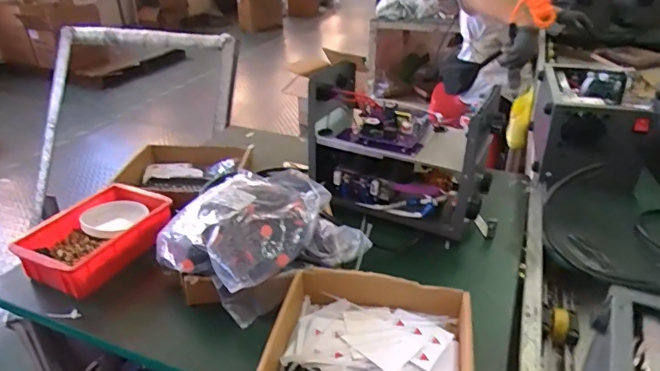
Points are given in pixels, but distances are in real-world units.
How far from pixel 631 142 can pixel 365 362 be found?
646mm

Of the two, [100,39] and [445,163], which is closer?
[445,163]

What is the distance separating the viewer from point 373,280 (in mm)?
614

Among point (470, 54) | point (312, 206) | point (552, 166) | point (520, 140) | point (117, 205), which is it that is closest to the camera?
point (312, 206)

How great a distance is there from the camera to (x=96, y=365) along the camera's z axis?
36.28 inches

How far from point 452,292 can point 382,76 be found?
241.7 centimetres

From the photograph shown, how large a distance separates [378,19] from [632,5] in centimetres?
123.1

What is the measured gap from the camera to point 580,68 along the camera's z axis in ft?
3.606

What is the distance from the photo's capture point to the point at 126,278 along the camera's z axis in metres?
0.703

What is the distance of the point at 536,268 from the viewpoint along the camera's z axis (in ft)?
2.359

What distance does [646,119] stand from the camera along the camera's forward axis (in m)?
0.835

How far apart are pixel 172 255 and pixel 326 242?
0.685 feet

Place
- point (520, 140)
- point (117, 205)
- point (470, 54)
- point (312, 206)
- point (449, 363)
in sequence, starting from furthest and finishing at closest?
point (470, 54)
point (520, 140)
point (117, 205)
point (312, 206)
point (449, 363)

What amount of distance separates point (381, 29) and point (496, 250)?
7.011 feet

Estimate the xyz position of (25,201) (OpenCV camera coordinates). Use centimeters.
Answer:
(-155.5, 8.4, 244.2)

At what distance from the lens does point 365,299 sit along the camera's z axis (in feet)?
2.043

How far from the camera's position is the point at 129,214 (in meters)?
0.797

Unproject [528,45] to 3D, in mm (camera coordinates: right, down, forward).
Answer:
(655, -461, 1577)

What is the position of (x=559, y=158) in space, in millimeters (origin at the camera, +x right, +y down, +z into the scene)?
(435, -51, 905)

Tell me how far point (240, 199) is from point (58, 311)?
0.275 metres

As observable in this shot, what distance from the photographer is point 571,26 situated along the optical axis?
7.199 feet

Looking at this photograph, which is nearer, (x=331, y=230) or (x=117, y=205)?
(x=331, y=230)

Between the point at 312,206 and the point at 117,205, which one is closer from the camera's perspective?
the point at 312,206
